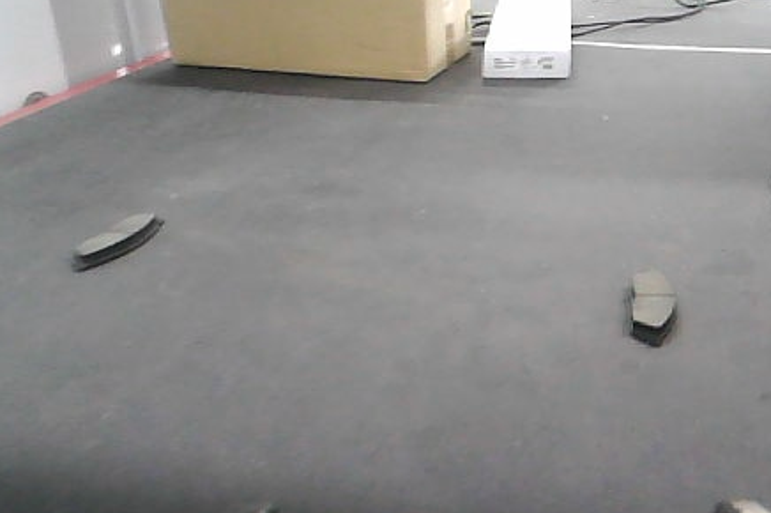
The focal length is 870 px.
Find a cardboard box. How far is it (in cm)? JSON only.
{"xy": [308, 6], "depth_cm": 136.3}
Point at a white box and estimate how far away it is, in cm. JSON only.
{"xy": [527, 32], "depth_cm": 148.6}
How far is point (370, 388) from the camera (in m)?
0.62
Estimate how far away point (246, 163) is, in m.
1.05
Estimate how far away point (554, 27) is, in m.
1.51
